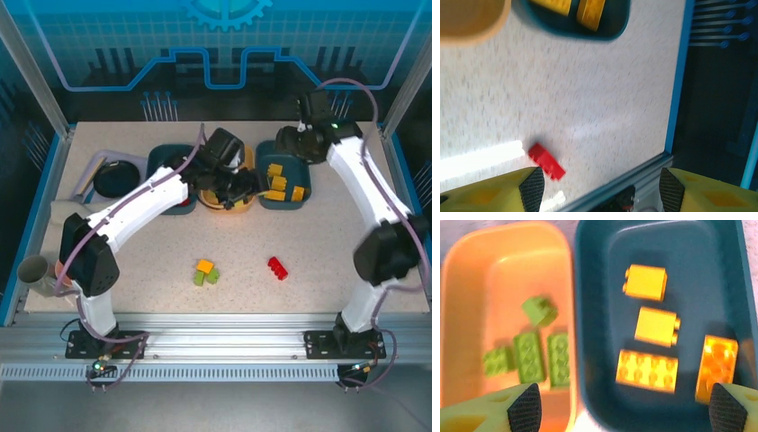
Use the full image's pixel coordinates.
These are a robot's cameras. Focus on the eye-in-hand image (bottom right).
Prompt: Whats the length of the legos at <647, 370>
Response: approx. 0.063 meters

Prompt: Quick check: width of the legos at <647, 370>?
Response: approx. 0.036 meters

